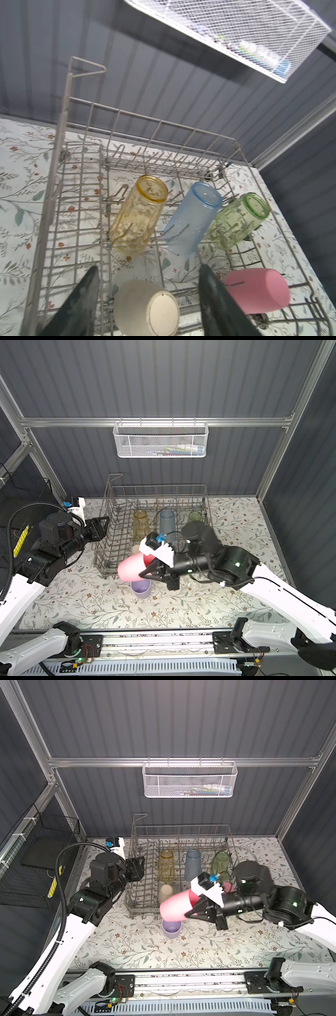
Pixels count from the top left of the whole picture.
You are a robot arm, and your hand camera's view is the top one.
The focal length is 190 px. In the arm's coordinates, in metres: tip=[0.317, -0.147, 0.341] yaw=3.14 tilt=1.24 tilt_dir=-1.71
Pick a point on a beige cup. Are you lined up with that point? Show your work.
Beige cup: at (146, 308)
Spot straight below the gripper: (74, 329)
Error right in the picture ≈ 0.070 m
Error up in the picture ≈ 0.012 m
Picture right, in the arm's axes = (cos(yaw), sin(yaw)) = (cos(3.14), sin(3.14)) = (-1.000, 0.002)
Picture up, in the arm's axes = (-sin(yaw), cos(yaw)) = (-0.002, -1.000)
Move = error right × picture right + error up × picture up = 0.070 × (-1.000, 0.002) + 0.012 × (-0.002, -1.000) = (-0.070, -0.012) m
New position = tip + move = (0.317, -0.147) + (-0.070, -0.012) = (0.247, -0.159) m
Length of the move = √((-0.070)² + (-0.012)²) = 0.071 m
Lined up (within 0.02 m)? 0.071 ≥ 0.02, so no
